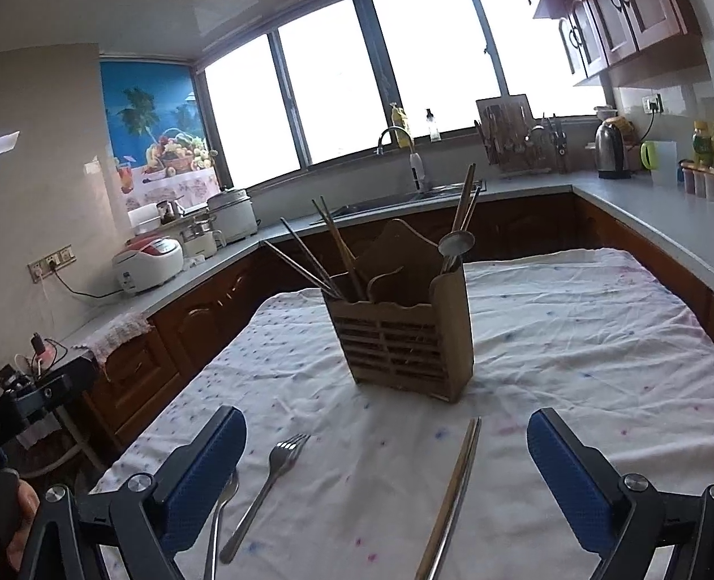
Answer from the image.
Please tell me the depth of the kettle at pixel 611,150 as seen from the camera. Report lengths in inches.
40.3 in
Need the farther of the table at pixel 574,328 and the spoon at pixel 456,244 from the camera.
the table
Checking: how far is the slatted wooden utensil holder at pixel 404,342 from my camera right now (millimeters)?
358 mm
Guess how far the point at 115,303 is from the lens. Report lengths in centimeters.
137.5 cm
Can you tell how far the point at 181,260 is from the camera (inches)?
58.0 in
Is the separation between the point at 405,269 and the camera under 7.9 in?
no
